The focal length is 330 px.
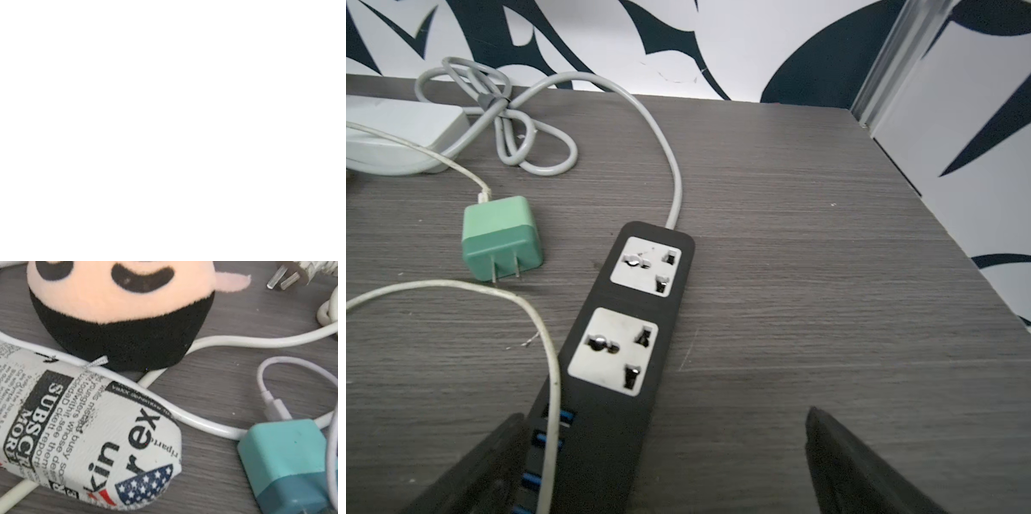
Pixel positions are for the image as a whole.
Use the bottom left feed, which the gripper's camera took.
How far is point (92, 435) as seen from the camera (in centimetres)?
13.4

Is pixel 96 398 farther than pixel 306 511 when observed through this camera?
No

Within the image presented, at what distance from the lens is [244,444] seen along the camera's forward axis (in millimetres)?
202

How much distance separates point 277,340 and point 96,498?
192 mm

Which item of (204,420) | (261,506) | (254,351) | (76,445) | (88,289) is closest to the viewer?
(76,445)

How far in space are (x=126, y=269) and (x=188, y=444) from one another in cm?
10.0

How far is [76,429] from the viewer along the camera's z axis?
13.4cm

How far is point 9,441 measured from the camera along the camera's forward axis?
13.2 cm

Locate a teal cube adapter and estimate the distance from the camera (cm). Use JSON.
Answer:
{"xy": [291, 473], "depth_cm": 18.0}

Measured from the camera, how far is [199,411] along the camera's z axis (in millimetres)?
225

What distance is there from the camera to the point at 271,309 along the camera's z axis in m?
0.323

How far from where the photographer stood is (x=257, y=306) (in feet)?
1.053

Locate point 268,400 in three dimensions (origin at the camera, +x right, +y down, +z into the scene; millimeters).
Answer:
(59, 9, 227)

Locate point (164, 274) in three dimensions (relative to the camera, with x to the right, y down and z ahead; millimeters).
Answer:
(-4, -50, 170)

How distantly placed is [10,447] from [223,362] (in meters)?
0.171

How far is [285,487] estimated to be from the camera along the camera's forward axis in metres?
0.176

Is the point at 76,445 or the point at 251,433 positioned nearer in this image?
the point at 76,445

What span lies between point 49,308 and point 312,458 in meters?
0.155
